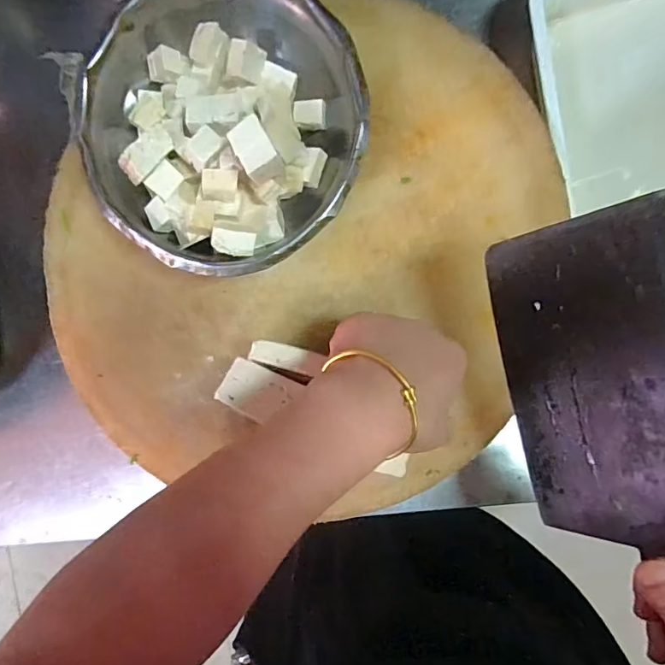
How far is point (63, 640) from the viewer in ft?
0.624

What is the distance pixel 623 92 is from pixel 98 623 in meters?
0.538

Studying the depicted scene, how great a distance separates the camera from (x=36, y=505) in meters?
0.452

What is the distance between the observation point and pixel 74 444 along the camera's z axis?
0.449 metres

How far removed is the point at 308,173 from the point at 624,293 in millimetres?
231

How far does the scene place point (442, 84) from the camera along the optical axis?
0.401 metres

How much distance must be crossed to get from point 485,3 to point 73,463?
0.550 m

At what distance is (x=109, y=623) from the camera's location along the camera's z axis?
201 millimetres

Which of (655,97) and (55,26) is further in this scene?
(55,26)

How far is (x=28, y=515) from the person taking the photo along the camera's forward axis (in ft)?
1.494

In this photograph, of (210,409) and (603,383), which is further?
(210,409)

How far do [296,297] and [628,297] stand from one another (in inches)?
9.12

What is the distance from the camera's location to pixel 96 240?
1.327ft

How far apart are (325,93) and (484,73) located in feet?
0.383

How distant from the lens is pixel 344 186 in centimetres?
36.3

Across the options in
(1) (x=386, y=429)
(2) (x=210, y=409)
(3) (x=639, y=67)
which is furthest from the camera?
(3) (x=639, y=67)

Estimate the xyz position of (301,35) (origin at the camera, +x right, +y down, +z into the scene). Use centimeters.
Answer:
(-2.5, -21.0, 38.4)

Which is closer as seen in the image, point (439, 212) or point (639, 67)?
point (439, 212)

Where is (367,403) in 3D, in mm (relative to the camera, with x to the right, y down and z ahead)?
(18, 40, 265)

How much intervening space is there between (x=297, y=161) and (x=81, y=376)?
24.4cm

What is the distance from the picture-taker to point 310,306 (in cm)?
41.2

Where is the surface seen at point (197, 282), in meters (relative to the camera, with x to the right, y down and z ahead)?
(-0.114, -0.040, 0.410)

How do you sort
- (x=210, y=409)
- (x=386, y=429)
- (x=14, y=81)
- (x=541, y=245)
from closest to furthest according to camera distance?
1. (x=386, y=429)
2. (x=541, y=245)
3. (x=210, y=409)
4. (x=14, y=81)
